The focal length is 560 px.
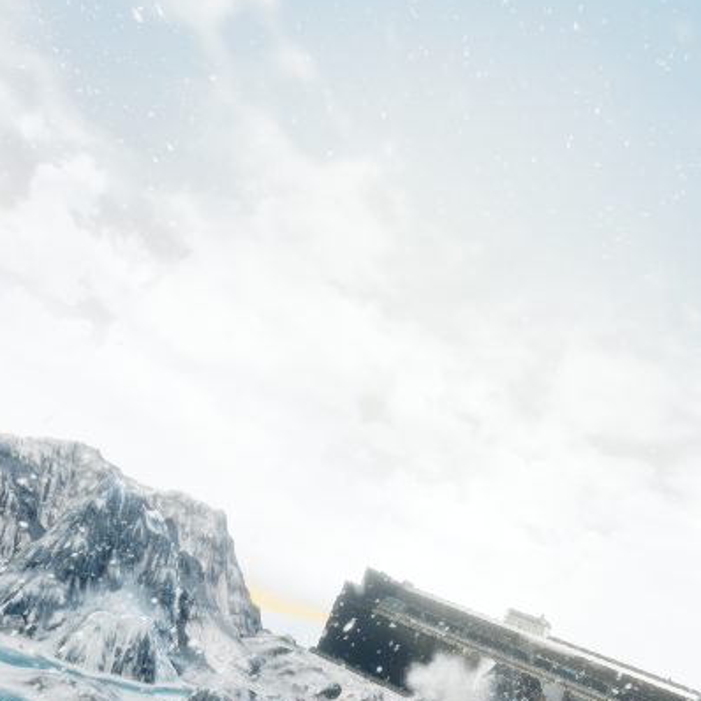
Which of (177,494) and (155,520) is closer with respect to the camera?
(155,520)

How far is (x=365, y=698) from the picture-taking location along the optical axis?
23.3 meters

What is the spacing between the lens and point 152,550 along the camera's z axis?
82.8 ft

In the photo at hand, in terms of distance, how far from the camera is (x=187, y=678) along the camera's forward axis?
65.0 feet

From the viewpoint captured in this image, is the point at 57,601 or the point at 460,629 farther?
the point at 460,629

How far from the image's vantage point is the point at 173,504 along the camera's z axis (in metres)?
30.2

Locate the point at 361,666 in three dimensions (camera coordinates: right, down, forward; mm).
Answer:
(845, 16173, 28549)

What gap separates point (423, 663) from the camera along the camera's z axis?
27193 millimetres

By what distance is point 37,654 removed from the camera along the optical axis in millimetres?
17572

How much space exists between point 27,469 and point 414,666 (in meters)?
19.6

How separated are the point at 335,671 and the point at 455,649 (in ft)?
19.3

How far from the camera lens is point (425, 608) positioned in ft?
100

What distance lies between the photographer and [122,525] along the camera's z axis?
25090 mm

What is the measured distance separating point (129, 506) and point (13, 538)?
4.37 metres

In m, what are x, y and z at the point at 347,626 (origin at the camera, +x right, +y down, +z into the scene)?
(0.15, 14.75, 29.98)

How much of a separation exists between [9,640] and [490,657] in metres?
19.6

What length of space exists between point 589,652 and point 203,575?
21.0 m

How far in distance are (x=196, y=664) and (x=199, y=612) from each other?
365 cm

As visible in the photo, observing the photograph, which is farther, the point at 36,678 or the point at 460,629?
the point at 460,629

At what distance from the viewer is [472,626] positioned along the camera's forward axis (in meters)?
29.0

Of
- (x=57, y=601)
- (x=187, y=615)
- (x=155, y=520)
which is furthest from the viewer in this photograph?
(x=155, y=520)

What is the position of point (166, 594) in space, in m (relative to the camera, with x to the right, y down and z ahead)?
(-7.03, 9.81, 23.65)

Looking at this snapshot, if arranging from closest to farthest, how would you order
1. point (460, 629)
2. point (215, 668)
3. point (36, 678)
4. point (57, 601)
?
1. point (36, 678)
2. point (57, 601)
3. point (215, 668)
4. point (460, 629)
